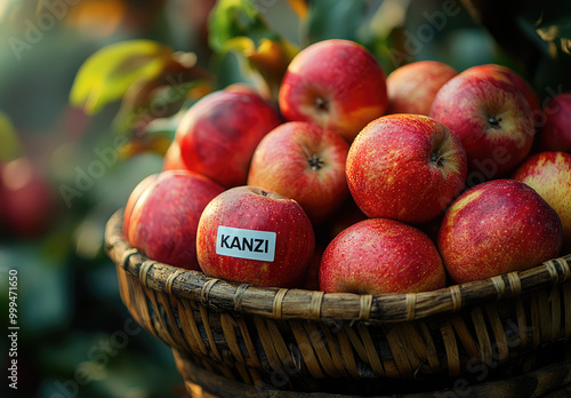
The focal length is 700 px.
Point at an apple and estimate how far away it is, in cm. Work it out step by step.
Location: (498, 231)
Edges: (439, 247), (556, 215)
Size in the image = sqrt((556 - 439)^2 + (247 - 215)^2) = 121 px
Real size: about 7.5 cm
Distance = focal length * real size / size in the image = 700 * 7.5 / 121 = 43.4 cm
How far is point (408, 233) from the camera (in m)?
0.442
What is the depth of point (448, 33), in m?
0.646
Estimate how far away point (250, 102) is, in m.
0.545
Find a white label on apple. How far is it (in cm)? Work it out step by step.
Location: (246, 244)
Edges: (216, 239), (274, 247)
Size in the image = sqrt((274 - 216)^2 + (247 - 239)^2) = 59 px
Real size: about 3.7 cm
Distance = focal length * real size / size in the image = 700 * 3.7 / 59 = 43.9 cm
